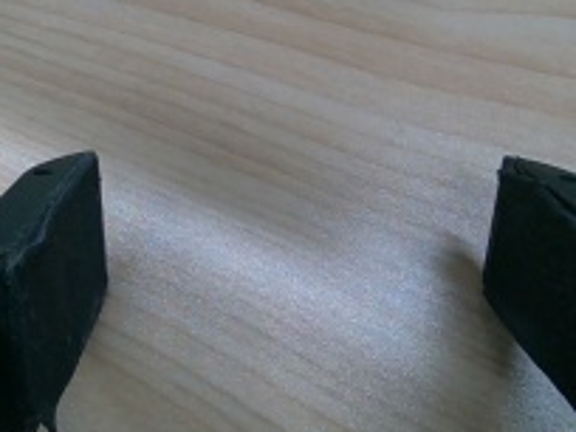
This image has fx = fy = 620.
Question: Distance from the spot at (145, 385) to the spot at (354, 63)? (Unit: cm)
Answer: The real-world distance between the spot at (354, 63) and the spot at (145, 385) is approximately 7 cm.

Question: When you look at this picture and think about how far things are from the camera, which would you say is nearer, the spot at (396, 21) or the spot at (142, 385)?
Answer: Of the spot at (142, 385) and the spot at (396, 21), the one nearer the lens is the spot at (142, 385).

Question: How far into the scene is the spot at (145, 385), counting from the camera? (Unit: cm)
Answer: From the lens, the spot at (145, 385) is about 10 cm away.

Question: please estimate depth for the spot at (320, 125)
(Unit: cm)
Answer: In camera coordinates, the spot at (320, 125) has a depth of 12 cm.

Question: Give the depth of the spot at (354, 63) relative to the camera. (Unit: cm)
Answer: Relative to the camera, the spot at (354, 63) sits at a depth of 13 cm.

